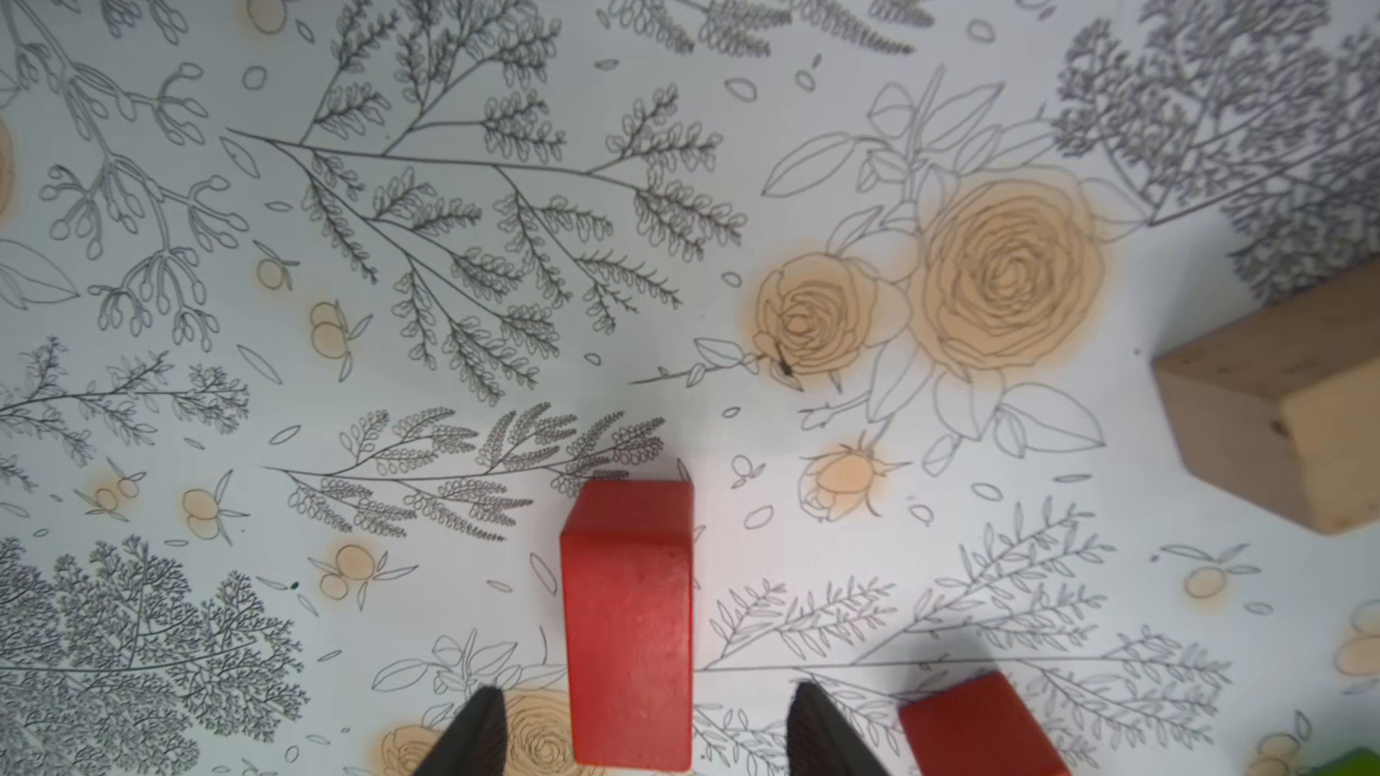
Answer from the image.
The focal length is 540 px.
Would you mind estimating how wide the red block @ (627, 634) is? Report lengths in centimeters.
2.8
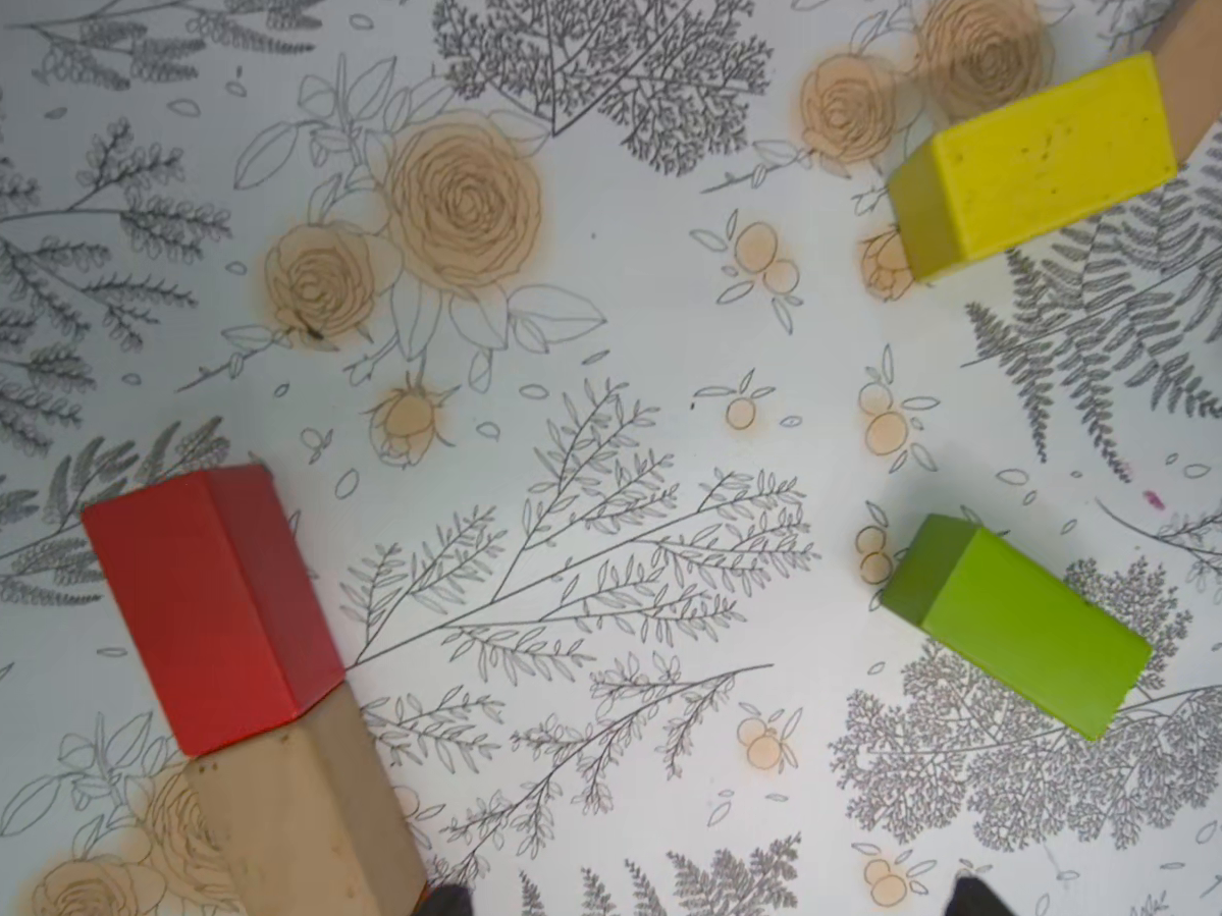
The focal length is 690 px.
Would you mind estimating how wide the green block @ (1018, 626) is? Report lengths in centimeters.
2.9
